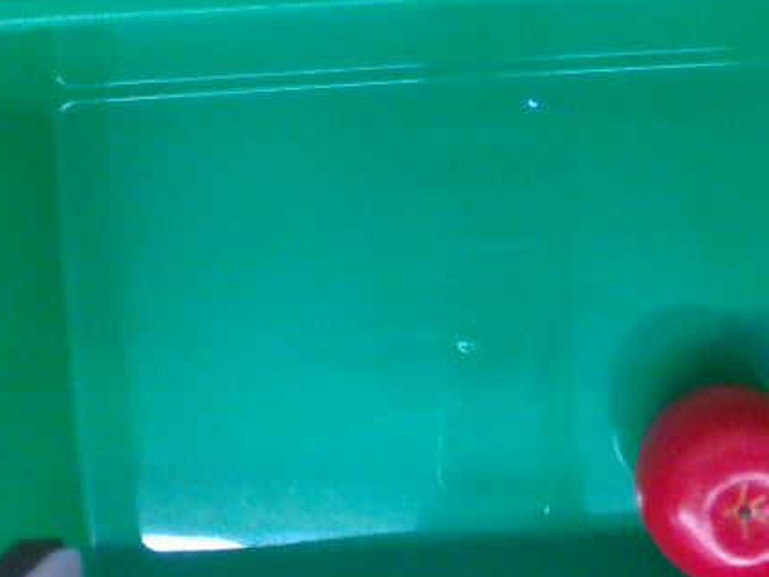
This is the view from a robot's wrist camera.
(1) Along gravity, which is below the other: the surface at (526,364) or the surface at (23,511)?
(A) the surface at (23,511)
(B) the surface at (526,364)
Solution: B
